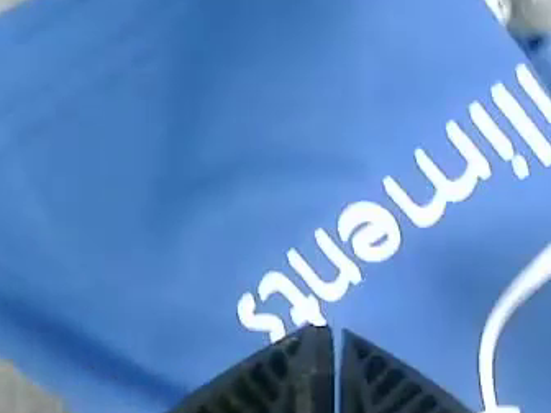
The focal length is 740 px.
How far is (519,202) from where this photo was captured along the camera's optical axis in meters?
0.171

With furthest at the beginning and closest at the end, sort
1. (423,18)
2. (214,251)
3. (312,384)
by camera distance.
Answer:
(214,251)
(423,18)
(312,384)

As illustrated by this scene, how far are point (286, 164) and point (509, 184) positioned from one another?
53 millimetres

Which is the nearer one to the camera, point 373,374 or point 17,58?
point 373,374

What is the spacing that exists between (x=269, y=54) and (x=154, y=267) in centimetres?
6.0

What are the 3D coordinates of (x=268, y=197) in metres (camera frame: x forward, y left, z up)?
(0.180, 0.002, 0.002)

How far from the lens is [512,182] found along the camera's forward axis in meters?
0.170

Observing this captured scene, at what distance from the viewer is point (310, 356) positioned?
0.121 metres

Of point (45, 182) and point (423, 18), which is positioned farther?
point (45, 182)

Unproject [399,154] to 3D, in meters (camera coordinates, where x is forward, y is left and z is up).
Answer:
(0.173, -0.029, 0.012)

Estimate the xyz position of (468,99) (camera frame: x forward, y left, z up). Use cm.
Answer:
(16.7, -4.4, 2.5)

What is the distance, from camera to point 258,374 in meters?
0.117

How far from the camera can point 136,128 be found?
182mm

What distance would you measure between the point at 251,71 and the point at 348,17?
0.084 feet

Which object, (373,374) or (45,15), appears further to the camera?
(45,15)

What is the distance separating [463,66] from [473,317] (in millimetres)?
62

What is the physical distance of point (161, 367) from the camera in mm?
195

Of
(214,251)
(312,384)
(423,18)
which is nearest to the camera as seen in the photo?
(312,384)

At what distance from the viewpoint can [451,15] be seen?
16.3 cm

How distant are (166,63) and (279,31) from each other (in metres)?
0.027

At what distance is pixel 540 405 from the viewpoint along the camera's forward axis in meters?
0.184

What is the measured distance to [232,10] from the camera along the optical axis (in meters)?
0.173
